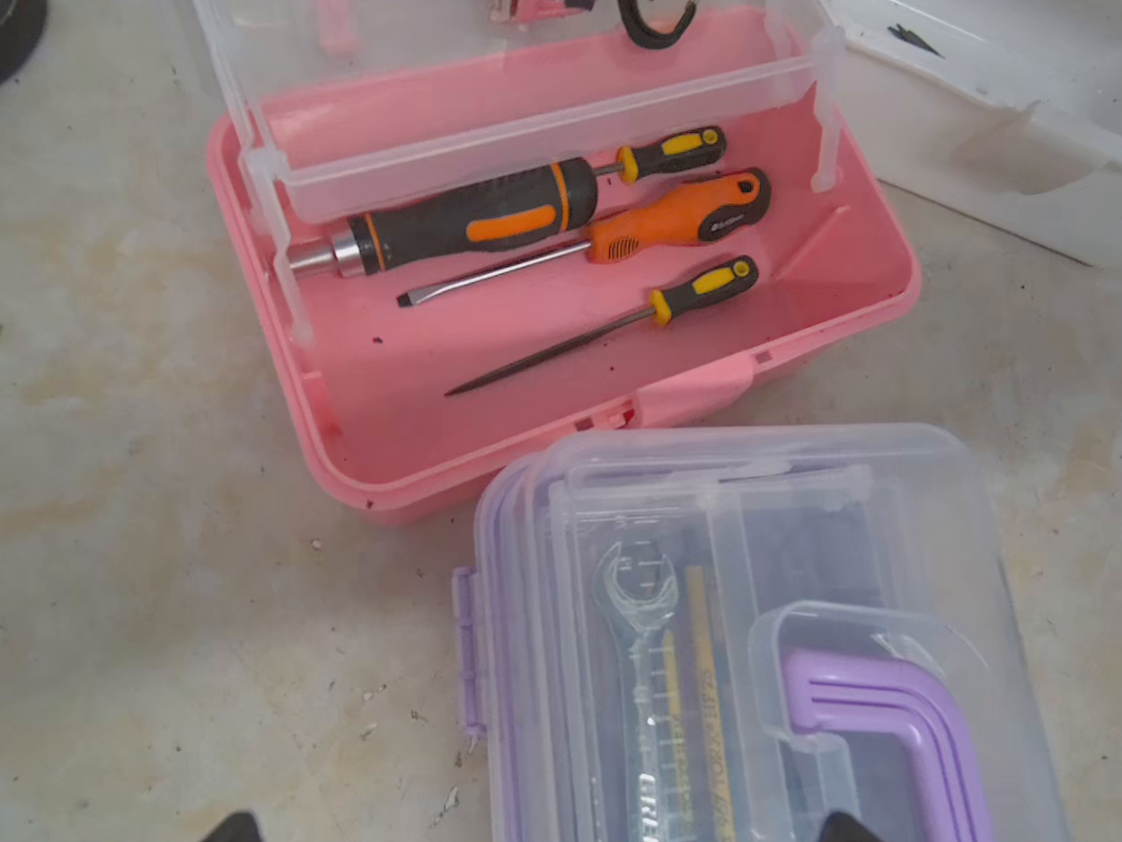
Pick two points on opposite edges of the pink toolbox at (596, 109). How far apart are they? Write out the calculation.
True size ≈ 25.7 cm
Edges: (230, 234), (838, 28)
Size in pixels = √((838 − 230)² + (234 − 28)²) = 642 px
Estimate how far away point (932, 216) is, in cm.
36.8
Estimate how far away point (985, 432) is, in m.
0.340
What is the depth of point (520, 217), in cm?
27.4
